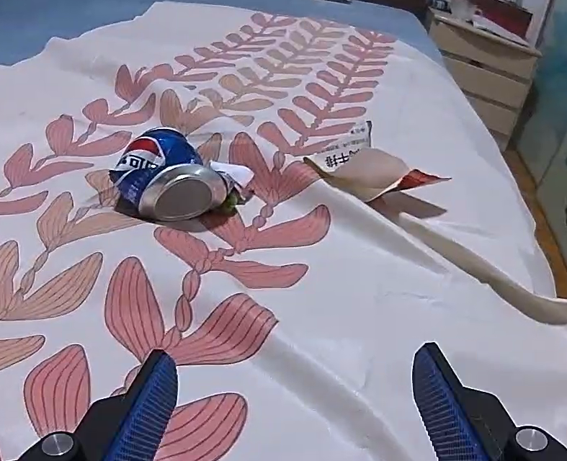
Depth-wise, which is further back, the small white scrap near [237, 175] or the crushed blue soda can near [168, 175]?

Probably the small white scrap.

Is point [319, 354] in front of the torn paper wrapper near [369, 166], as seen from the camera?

Yep.

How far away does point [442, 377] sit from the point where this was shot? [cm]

About 9.8 centimetres.

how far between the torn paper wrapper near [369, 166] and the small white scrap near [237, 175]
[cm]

Around 10.9 centimetres.

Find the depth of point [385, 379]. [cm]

Approximately 21.0 centimetres.

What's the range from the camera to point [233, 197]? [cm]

That's 35.5 centimetres.

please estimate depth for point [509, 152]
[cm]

It's roughly 185.3 centimetres from the lens.

